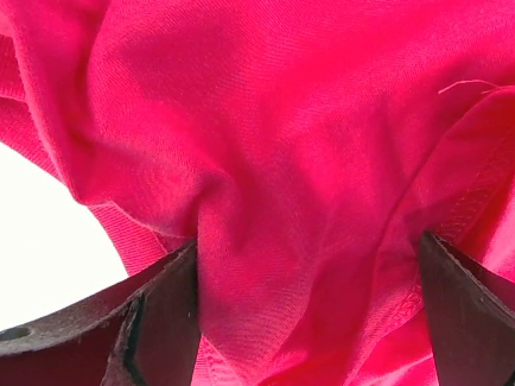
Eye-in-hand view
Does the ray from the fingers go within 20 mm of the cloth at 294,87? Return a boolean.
False
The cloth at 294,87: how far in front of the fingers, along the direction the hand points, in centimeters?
1.9 cm
